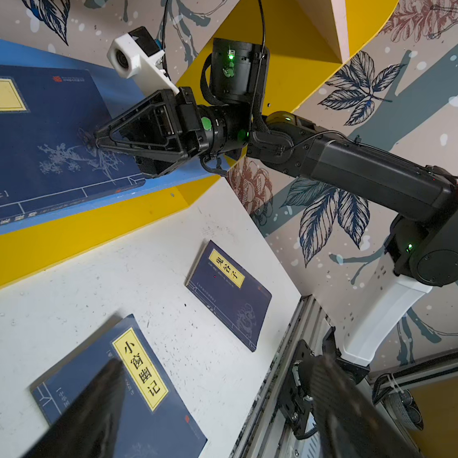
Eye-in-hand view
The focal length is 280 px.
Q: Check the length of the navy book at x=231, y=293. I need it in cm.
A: Roughly 18.5 centimetres
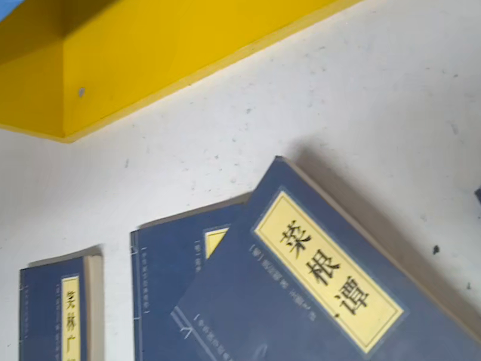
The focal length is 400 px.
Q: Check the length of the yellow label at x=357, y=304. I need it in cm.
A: Roughly 9.1 centimetres
